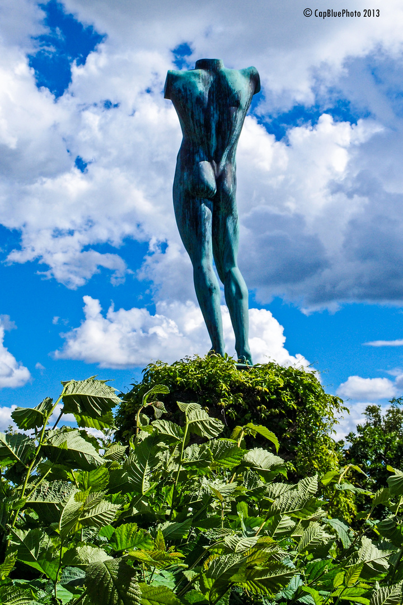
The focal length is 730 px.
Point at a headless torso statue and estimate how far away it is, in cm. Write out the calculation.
Location: (212, 187)
Endpoints: (205, 59), (220, 354)
Apparent span = sqrt((220 - 205)**2 + (354 - 59)**2) = 295 px
Actual span ~ 192.0 cm
Distance from the camera = focal length * actual span / apparent span = 730 * 192.0 / 295 = 475.1 cm
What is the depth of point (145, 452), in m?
2.070
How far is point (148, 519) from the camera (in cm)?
210.5
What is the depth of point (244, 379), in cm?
387.4
